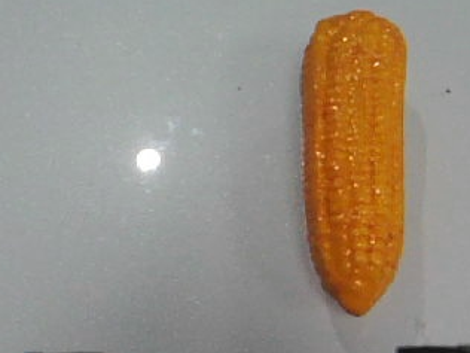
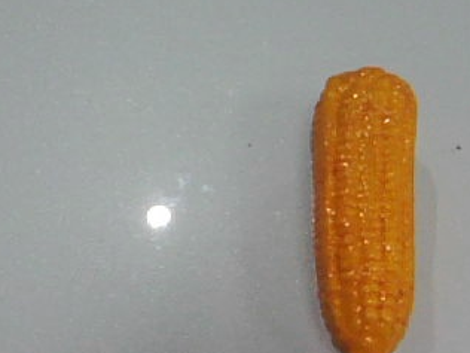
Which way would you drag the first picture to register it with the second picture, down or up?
down
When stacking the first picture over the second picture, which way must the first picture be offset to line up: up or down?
down
